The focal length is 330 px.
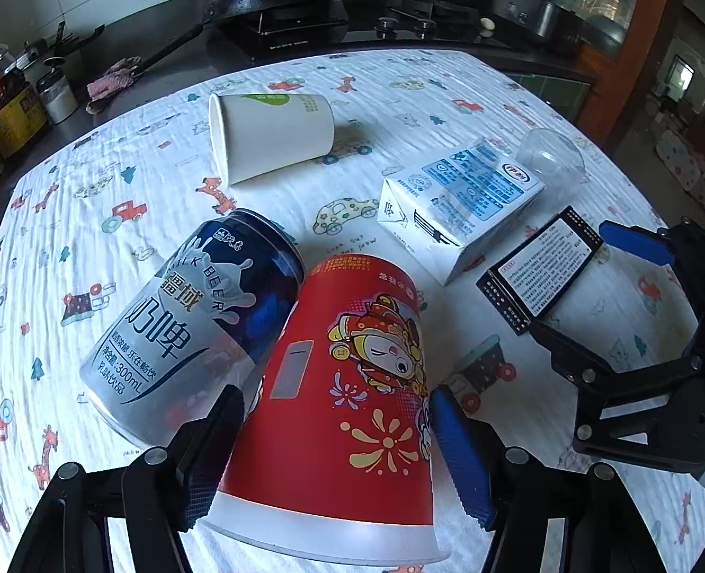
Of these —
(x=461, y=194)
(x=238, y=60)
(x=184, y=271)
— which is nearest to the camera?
(x=184, y=271)

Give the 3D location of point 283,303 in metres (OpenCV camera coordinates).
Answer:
(-0.029, 0.007, 0.136)

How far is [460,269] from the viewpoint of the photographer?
19.1 centimetres

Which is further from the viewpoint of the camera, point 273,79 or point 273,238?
point 273,79

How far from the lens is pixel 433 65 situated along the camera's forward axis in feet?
1.313

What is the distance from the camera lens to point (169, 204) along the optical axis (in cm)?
22.5

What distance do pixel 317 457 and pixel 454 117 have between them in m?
0.348

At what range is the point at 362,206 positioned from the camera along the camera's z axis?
22.6cm

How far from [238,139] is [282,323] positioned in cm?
12.9

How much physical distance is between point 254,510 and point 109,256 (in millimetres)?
221

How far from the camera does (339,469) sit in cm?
7.5

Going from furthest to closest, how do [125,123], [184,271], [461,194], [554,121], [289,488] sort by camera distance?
1. [554,121]
2. [125,123]
3. [461,194]
4. [184,271]
5. [289,488]

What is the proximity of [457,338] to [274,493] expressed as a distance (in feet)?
0.449

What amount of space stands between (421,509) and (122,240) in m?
0.256

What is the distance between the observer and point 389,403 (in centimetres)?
9.4

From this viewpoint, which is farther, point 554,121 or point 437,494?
point 554,121

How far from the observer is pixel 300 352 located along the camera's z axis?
106 mm

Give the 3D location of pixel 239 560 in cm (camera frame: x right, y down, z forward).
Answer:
(-5.4, 13.3, 11.0)

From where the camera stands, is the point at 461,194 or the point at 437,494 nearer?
the point at 437,494

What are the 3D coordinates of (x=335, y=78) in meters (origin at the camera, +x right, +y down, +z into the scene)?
(-0.018, -0.258, 0.345)

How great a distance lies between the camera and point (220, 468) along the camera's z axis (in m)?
0.079

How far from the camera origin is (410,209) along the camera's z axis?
0.180m

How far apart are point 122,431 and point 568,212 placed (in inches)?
12.26
